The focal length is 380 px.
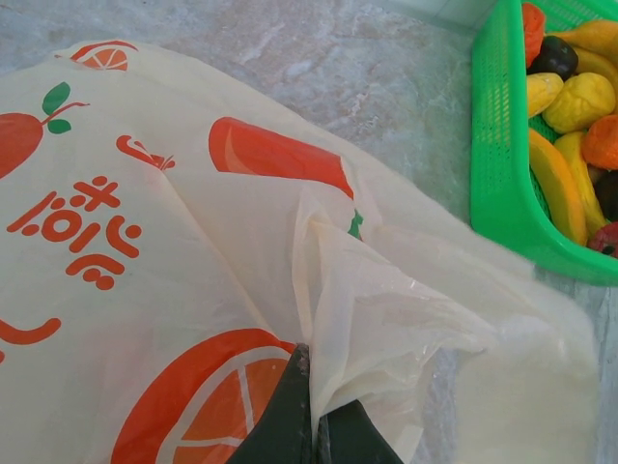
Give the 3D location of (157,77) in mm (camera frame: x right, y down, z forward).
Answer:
(-111, -115, 278)

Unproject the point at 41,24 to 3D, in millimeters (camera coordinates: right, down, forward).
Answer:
(-211, -165, 296)

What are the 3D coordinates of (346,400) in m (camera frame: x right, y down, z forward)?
(0.007, 0.029, 0.065)

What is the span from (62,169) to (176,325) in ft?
0.388

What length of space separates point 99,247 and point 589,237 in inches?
18.39

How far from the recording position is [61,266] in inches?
8.12

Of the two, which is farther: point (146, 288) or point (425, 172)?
point (425, 172)

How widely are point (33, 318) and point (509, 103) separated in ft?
1.325

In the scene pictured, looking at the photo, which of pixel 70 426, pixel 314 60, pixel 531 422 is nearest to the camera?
pixel 70 426

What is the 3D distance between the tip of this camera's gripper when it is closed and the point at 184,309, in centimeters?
13.4

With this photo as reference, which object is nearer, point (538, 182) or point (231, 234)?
point (231, 234)

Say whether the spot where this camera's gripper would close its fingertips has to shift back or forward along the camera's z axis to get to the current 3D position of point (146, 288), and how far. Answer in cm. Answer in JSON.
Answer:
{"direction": "forward", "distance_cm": 11.5}

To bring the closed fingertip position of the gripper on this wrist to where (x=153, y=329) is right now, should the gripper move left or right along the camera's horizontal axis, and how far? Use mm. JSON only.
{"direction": "left", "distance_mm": 85}

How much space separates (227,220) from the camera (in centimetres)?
23.6

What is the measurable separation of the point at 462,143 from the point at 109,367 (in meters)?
0.403

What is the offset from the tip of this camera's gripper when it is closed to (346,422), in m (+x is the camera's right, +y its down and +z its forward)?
(0.005, -0.003, -0.036)

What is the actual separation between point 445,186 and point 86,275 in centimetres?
33.8

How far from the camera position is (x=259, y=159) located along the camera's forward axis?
0.248 meters

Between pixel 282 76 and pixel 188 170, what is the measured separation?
17.3 cm

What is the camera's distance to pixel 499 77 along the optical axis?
1.275 feet

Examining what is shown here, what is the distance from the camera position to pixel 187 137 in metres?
0.258

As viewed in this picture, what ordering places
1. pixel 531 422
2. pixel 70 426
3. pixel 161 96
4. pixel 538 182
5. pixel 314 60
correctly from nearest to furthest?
pixel 70 426 → pixel 161 96 → pixel 531 422 → pixel 314 60 → pixel 538 182

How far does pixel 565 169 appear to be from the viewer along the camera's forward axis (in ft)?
1.382

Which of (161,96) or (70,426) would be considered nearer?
(70,426)

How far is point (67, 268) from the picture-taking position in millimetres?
207

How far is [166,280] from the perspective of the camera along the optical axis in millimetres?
214

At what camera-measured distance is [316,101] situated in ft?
1.221
